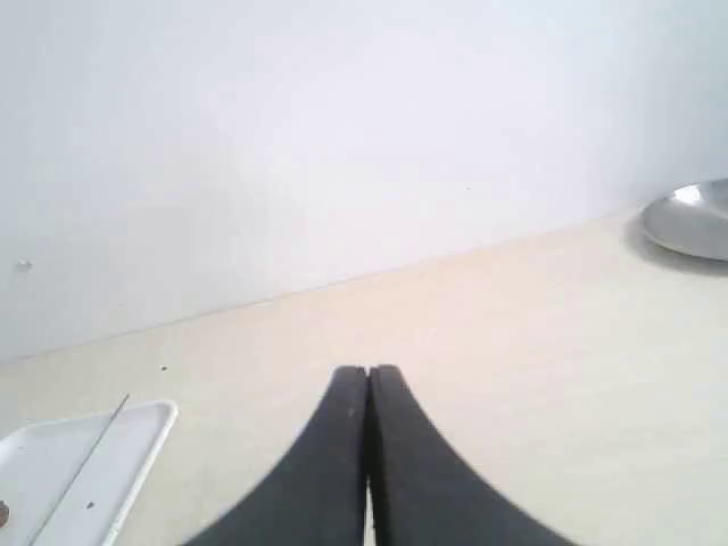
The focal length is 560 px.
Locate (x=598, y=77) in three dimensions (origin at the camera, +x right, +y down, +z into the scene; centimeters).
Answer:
(24.4, -17.7, 58.3)

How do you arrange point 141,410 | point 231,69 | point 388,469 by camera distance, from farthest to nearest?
point 231,69, point 141,410, point 388,469

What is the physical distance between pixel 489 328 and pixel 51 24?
512 millimetres

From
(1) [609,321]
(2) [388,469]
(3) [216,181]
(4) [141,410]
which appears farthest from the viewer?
(3) [216,181]

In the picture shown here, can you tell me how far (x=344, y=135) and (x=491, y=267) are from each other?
8.58 inches

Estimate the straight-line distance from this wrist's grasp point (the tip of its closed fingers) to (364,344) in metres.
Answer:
0.428

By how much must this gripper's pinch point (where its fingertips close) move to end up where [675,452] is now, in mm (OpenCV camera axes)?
(192, 91, 230)

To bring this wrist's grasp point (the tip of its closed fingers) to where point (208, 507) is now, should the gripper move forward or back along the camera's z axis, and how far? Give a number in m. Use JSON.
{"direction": "forward", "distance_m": 0.280}

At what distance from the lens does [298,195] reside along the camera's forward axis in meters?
0.638

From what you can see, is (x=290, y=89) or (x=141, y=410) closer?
(x=141, y=410)

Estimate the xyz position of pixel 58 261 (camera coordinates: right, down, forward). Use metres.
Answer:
(-0.363, 0.014, 0.677)

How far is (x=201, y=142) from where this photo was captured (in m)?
0.609

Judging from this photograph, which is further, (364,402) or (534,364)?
(534,364)

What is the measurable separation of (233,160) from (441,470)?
1.892ft

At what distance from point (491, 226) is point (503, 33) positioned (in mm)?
213

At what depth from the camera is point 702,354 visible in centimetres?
42.1

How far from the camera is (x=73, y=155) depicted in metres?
0.615

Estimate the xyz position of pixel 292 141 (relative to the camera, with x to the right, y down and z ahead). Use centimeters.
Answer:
(-7.5, -11.7, 60.9)

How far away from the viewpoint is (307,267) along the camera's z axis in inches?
26.87

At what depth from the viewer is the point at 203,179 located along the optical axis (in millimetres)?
628

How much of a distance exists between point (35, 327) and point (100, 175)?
0.239m

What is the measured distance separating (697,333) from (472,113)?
29.9 cm

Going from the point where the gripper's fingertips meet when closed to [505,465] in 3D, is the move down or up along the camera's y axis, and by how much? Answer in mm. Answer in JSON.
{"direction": "down", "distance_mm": 108}

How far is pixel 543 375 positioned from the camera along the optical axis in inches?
17.36

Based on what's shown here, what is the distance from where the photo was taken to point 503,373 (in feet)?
1.494

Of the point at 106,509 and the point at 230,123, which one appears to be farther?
the point at 230,123

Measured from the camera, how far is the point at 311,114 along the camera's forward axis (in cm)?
59.5
